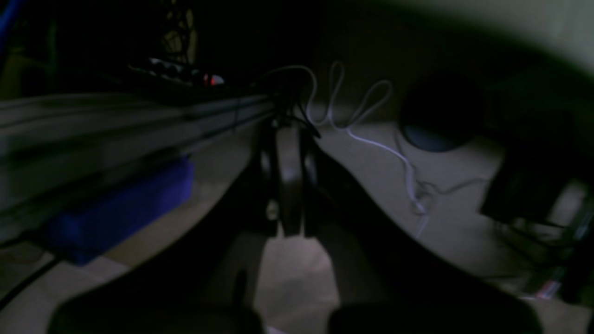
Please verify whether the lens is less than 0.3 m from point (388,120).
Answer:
No
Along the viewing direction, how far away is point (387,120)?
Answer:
Maybe 0.44 m.
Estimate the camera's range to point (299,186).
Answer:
Estimated at 0.09 m.
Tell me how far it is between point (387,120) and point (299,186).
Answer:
roughly 0.38 m
